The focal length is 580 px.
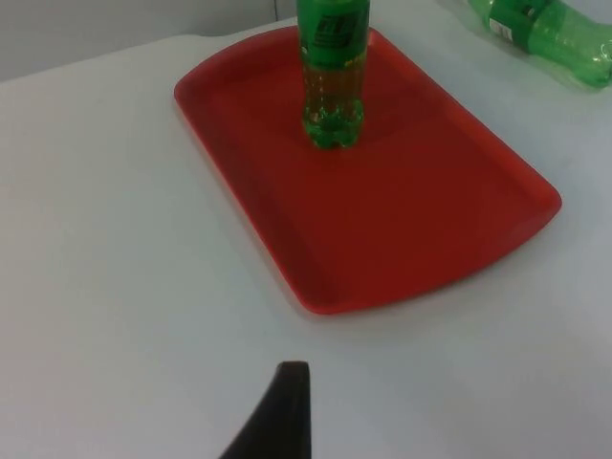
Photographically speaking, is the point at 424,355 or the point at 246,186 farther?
the point at 246,186

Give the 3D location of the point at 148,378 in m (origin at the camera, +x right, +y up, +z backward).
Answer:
(-0.117, -0.101, -0.430)

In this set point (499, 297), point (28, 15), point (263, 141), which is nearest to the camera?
point (499, 297)

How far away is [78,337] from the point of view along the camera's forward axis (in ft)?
1.487

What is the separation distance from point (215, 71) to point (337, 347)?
0.358 meters

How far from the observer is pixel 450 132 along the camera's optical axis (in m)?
0.598

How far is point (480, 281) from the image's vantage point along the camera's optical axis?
1.574 feet

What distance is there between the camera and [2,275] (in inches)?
19.41

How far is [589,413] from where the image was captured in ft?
1.331

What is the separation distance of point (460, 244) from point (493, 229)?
35mm

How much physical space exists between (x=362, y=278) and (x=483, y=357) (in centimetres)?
11.0

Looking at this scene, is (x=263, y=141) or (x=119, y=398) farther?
(x=263, y=141)

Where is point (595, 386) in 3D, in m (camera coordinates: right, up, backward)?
(0.202, -0.104, -0.418)

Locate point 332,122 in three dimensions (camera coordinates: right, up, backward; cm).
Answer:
(2.2, 11.3, -56.3)

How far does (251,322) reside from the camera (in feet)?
1.503

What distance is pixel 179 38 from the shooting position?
2.380 ft

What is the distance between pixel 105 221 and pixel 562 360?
0.395 metres

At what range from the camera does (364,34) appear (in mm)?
500

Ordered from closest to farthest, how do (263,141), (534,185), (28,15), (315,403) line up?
1. (315,403)
2. (534,185)
3. (263,141)
4. (28,15)

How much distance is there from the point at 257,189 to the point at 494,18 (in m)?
0.360

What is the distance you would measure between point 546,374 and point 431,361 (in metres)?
0.081

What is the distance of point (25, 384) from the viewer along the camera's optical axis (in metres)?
0.428
